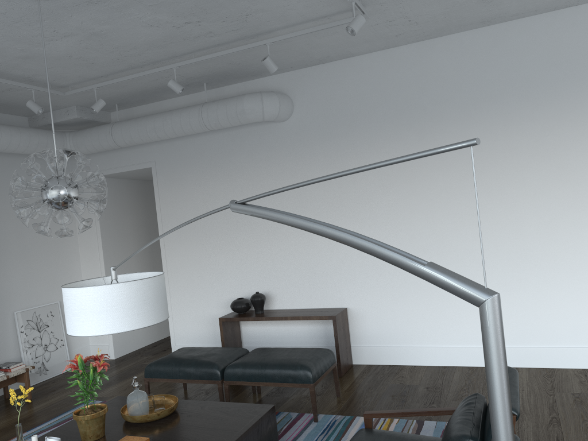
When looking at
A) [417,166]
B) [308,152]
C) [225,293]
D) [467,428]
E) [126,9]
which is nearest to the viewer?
[467,428]

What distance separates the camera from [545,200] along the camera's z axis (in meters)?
4.66

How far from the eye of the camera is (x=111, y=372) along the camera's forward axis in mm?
6159

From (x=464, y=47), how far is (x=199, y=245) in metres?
3.62

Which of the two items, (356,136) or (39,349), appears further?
(39,349)

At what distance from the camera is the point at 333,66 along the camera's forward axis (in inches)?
212

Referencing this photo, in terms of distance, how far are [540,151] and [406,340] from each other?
7.33 ft

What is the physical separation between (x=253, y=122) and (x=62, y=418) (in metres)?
3.45

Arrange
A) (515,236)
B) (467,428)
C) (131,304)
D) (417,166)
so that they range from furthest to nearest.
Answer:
(417,166), (515,236), (467,428), (131,304)

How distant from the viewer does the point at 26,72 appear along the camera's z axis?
468cm

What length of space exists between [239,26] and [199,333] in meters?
3.69

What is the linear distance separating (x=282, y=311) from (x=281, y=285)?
315 mm

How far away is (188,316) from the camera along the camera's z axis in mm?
6270

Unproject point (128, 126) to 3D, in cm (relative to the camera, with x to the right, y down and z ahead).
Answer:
(-193, -110, 593)

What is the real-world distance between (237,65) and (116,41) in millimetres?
1318

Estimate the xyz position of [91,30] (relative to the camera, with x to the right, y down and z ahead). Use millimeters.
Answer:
(-1549, -1448, 3885)

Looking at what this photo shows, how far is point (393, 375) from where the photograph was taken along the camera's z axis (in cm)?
497

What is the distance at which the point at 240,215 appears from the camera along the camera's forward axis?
5.91 meters

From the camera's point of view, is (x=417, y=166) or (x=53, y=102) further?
(x=53, y=102)

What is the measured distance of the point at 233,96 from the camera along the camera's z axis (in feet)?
19.2

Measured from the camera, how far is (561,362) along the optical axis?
4.66 metres

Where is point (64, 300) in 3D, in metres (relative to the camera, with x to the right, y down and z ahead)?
(-0.96, 0.34, 2.14)

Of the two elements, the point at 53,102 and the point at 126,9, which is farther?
the point at 53,102
